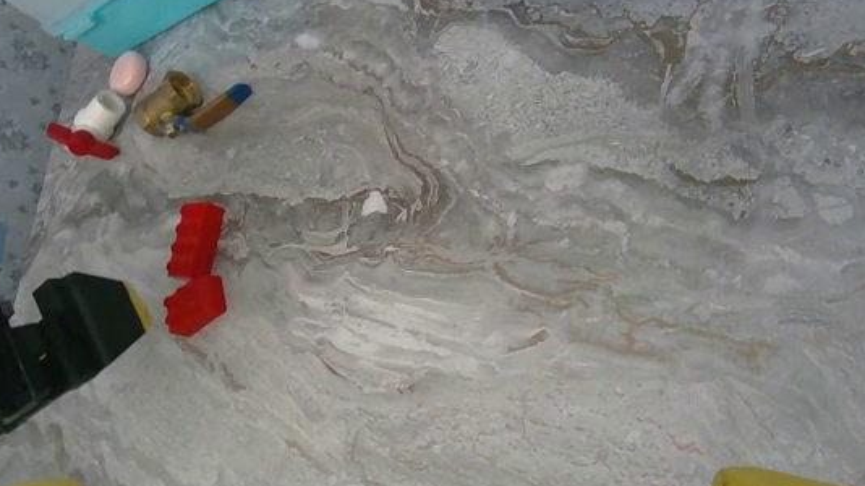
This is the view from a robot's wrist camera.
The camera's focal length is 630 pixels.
To find the red lego @ [196, 305] in a copy of this photo rotated 180 degrees, should you look on the left or right?
right
In a coordinate system for this image where y increases upward, would the brass fitting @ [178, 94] get a higher y value than the red lego @ [196, 305]?
yes
